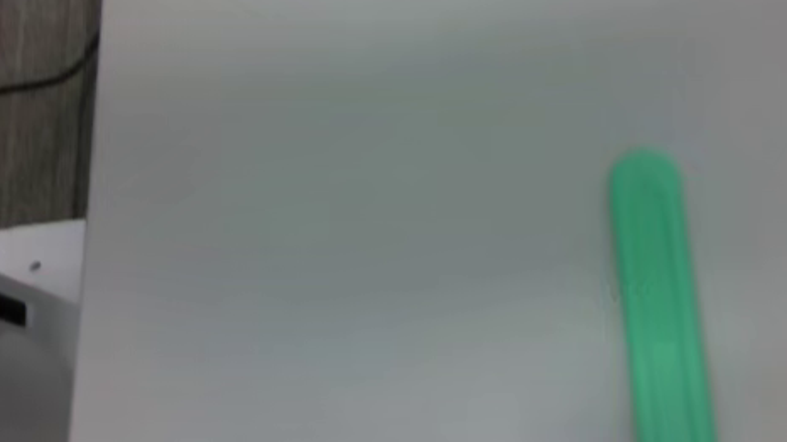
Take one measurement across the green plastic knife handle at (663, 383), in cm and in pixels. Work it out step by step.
True size ≈ 1.5 cm
Edges: (633, 387), (706, 379)
Size in pixels = √((706 - 633)² + (387 - 379)²) = 73 px
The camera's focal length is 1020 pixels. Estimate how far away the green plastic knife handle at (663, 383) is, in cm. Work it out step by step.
Depth = focal length × true size / size in pixels = 1020 × 1.5 / 73 = 21.0 cm
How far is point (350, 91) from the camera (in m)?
0.250
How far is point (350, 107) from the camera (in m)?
0.249
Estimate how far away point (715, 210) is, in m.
0.222
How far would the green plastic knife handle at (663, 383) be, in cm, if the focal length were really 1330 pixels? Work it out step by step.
Depth = focal length × true size / size in pixels = 1330 × 1.5 / 73 = 27.3 cm
